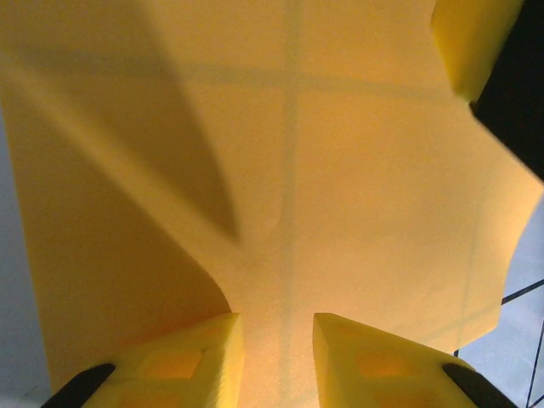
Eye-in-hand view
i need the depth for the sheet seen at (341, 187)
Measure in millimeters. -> Its depth is about 102 mm.
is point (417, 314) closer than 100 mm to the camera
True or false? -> False
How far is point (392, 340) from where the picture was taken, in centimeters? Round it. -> Estimated at 7 cm.
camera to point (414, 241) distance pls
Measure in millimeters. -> 127 mm.
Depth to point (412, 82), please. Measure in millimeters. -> I'd estimate 109 mm.
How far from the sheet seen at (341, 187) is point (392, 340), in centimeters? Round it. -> They're about 5 cm apart.
